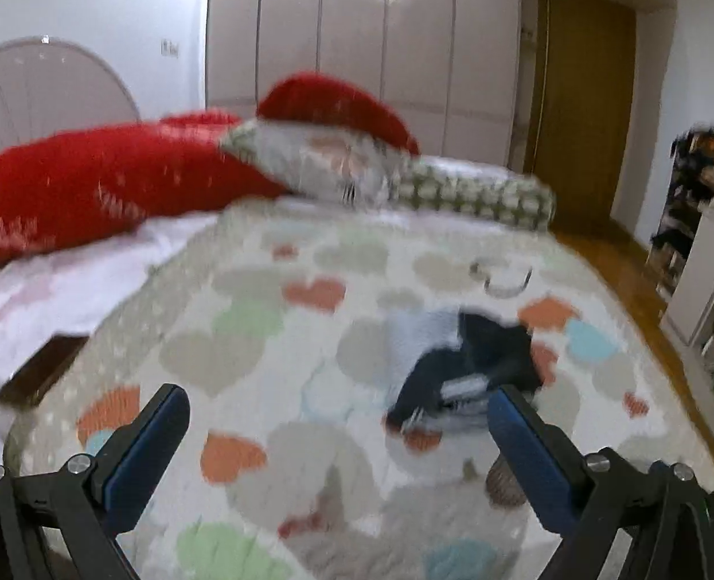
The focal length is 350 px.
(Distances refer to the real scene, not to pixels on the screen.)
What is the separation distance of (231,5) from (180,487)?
8.880 feet

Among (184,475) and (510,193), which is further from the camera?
(510,193)

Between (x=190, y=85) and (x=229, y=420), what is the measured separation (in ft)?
8.08

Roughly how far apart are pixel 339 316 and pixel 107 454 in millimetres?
406

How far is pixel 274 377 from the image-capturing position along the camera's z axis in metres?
0.36

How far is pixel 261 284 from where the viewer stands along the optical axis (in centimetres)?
52.2

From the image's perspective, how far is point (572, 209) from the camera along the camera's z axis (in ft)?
8.53

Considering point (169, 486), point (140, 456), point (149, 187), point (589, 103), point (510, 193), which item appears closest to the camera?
point (140, 456)

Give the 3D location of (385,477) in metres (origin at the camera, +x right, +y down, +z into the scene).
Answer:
(0.026, 0.160, 0.272)

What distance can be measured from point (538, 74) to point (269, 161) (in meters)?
2.51

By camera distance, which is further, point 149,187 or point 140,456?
point 149,187

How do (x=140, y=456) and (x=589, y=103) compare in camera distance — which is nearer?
(x=140, y=456)

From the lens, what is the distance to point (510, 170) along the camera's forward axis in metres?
2.58

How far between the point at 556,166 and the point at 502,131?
858 mm

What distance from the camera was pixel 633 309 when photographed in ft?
4.99

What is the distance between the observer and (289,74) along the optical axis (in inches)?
78.59

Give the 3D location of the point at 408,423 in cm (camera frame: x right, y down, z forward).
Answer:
(4.7, 12.0, 30.1)

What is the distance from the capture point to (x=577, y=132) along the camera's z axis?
2272 millimetres

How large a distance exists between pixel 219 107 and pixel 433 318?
8.136 ft

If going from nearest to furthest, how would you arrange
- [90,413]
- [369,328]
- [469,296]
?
[90,413] < [369,328] < [469,296]

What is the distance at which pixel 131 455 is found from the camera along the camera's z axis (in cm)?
6.7

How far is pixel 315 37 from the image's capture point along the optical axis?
1.84 m

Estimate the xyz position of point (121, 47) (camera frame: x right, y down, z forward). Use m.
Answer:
(-1.240, -1.303, 1.234)
